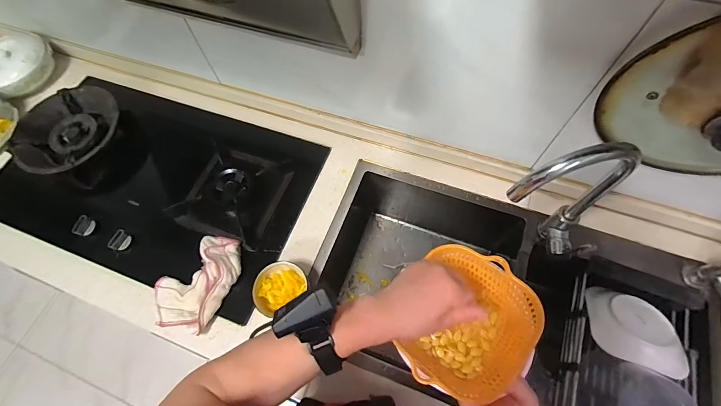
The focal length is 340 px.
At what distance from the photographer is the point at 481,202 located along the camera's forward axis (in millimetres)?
761

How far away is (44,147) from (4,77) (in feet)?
0.794

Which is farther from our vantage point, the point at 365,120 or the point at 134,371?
the point at 134,371

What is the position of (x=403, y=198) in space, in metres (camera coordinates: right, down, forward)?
(0.119, -0.013, 0.939)

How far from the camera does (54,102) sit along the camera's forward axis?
2.577 feet

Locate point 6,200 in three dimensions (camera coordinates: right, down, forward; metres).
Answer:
(-0.805, -0.006, 0.770)

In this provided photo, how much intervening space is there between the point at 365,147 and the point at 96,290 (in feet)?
3.435

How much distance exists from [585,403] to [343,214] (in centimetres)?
59.4

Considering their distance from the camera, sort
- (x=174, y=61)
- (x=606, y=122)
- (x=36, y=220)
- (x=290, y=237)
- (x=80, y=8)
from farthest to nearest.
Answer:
(x=174, y=61), (x=80, y=8), (x=36, y=220), (x=290, y=237), (x=606, y=122)

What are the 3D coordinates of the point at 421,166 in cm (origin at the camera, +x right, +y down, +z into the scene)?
(14.5, -8.6, 79.9)

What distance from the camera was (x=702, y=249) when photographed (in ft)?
2.273

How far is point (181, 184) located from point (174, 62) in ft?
1.828

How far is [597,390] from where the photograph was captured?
2.054 ft

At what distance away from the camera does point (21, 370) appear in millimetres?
1040

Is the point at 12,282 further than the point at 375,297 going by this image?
Yes

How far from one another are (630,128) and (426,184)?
1.241 ft

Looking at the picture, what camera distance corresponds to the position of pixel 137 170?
0.858 m

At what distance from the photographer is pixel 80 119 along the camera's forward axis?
0.804 meters

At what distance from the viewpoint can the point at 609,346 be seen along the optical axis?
2.022ft

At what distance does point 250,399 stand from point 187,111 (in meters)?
0.786

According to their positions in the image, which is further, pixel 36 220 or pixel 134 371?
pixel 134 371

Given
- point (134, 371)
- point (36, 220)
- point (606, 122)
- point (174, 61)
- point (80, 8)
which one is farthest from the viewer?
point (174, 61)

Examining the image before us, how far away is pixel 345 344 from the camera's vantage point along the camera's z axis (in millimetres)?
366
